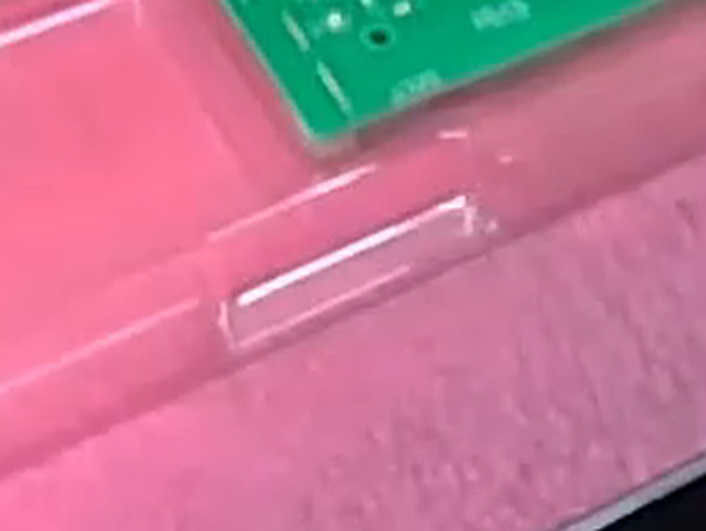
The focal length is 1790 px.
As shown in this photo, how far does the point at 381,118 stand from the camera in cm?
31.4

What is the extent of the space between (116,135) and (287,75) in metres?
0.03

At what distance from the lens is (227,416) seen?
11.47 inches

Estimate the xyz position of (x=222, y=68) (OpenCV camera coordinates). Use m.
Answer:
(-0.024, -0.036, 0.324)

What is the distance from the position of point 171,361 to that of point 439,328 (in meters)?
0.04

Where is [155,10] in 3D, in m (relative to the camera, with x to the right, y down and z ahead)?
(-0.037, -0.047, 0.333)

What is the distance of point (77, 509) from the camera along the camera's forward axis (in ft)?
0.93

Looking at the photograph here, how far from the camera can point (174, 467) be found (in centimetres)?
28.7

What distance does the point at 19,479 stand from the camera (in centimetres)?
28.7

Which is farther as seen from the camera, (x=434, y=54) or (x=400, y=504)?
(x=434, y=54)

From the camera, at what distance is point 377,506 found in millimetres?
283

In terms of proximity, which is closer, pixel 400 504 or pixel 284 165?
pixel 400 504

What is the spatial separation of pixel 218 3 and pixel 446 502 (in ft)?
0.34

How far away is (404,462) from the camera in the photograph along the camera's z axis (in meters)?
0.29

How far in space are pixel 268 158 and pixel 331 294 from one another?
0.03 metres

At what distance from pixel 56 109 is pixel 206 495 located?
81mm

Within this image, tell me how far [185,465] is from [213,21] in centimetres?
8.6

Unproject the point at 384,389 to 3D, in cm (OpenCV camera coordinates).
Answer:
(0.5, 2.0, 29.3)

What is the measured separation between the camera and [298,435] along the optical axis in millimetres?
289

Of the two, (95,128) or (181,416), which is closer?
(181,416)

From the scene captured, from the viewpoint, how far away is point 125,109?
323mm
